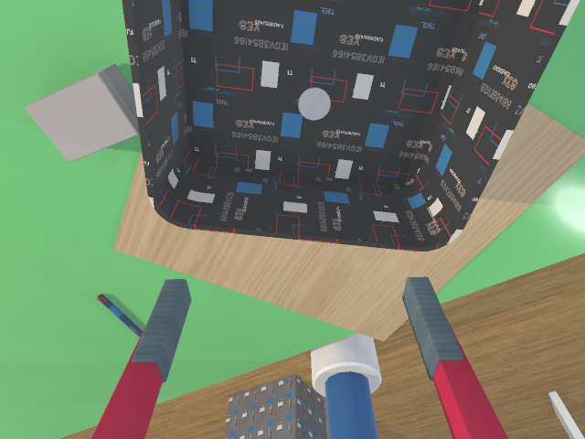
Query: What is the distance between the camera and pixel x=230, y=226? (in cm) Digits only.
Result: 23.5
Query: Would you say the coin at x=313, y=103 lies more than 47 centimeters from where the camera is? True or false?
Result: False.
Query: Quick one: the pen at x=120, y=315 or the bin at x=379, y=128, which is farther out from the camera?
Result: pen
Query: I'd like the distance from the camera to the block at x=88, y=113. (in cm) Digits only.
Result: 24.8
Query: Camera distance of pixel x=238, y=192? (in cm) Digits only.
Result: 26.9
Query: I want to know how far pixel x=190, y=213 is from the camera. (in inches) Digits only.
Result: 9.5
